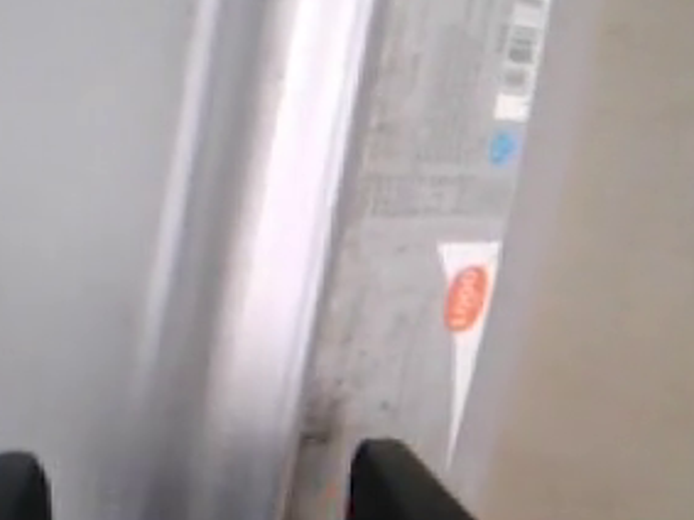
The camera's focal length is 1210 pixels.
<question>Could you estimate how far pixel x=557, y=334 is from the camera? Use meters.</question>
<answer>Close to 0.166 m.</answer>
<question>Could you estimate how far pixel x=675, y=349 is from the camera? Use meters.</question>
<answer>The camera is 0.155 m from pixel x=675, y=349.</answer>
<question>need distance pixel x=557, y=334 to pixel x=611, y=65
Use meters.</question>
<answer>0.036 m</answer>
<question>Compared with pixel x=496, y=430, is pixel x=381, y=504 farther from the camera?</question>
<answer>no</answer>
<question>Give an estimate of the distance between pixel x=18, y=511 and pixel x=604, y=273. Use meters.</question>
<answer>They're about 0.089 m apart.</answer>
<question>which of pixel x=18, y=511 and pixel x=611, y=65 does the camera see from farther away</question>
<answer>Pixel x=611, y=65.</answer>
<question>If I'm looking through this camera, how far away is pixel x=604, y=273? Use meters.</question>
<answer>Approximately 0.161 m.</answer>
